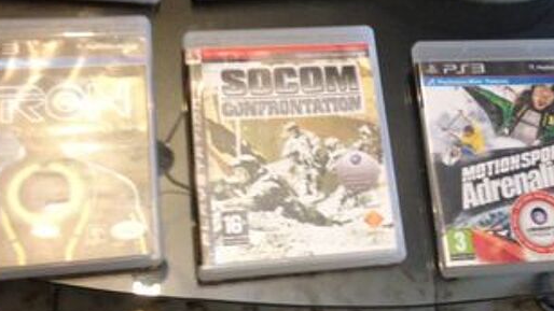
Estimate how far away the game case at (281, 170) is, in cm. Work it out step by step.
Edge pixels: (290, 28), (290, 275)
True size ≈ 17.0 cm
Size in pixels = 275 - 28 = 247 px
Focal length ≈ 1030 px
Distance = focal length × true size / size in pixels = 1030 × 17.0 / 247 = 70.9 cm
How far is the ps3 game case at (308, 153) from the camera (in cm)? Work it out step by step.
Edge pixels: (293, 28), (293, 274)
True size ≈ 16.9 cm
Size in pixels = 274 - 28 = 246 px
Distance = focal length × true size / size in pixels = 1030 × 16.9 / 246 = 70.8 cm
